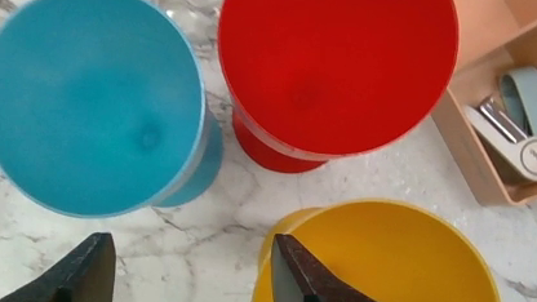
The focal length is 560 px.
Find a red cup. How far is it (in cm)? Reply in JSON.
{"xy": [338, 22], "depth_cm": 22.0}
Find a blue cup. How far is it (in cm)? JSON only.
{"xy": [103, 138], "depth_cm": 29.1}
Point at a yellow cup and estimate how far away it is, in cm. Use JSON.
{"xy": [391, 249], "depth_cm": 20.3}
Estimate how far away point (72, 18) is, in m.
0.22
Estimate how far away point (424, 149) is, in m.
0.35
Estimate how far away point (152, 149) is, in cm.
30.8
